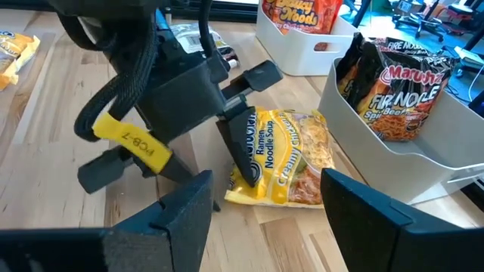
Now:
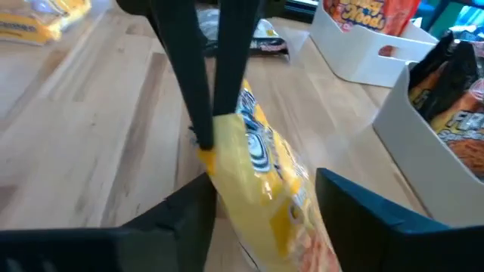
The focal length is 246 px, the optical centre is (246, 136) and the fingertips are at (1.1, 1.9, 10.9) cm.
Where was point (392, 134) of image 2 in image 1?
[331, 119]
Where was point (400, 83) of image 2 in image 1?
[331, 77]
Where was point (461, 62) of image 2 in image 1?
[370, 57]
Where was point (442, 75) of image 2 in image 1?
[359, 68]
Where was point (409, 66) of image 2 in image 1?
[335, 62]
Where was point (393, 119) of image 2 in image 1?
[330, 107]
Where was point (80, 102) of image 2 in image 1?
[56, 141]
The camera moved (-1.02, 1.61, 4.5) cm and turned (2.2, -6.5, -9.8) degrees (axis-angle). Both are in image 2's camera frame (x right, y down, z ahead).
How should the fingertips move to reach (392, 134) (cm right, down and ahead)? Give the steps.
Match in image 1: (331, 119)
Lens distortion: small
Without the rotation = (331, 119) rotated by (-2.2, 6.5, 9.8) degrees = (364, 146)
Disparity in x = 364 - 392 = -28 px
Pixels from centre = 364 - 246 = 118 px
Depth = (focal length * move right - pixels from centre * move ahead) / disparity = (246 * (-1.02) - 118 * 4.5) / (-28) = (-250.92 - 531) / (-28) = -781.92 / (-28) = 27.9 cm
Right of the camera = (x - centre x) * depth / focal length = (392 - 246) * 27.9 / 246 = 16.6 cm
Down from the camera = (y - centre y) * depth / focal length = (134 - 136) * 27.9 / 246 = -0.2 cm
From the fingertips = (right, down, depth) - fingertips = (16.6, -0.2, 27.9) - (1.1, 1.9, 10.9) = (15.5, -2.1, 17.0) cm
Between the fingers? no
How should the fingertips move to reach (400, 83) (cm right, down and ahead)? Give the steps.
Match in image 1: (331, 77)
Lens distortion: small
Without the rotation = (331, 77) rotated by (-2.2, 6.5, 9.8) degrees = (371, 103)
Disparity in x = 371 - 400 = -29 px
Pixels from centre = 371 - 246 = 125 px
Depth = (focal length * move right - pixels from centre * move ahead) / disparity = (246 * (-1.02) - 125 * 4.5) / (-29) = (-250.92 - 562.5) / (-29) = -813.42 / (-29) = 28.0 cm
Right of the camera ≈ 17.7 cm
Down from the camera ≈ -6.1 cm
From the fingertips = (right, down, depth) - fingertips = (17.7, -6.1, 28.0) - (1.1, 1.9, 10.9) = (16.6, -8.0, 17.1) cm
Between the fingers? no
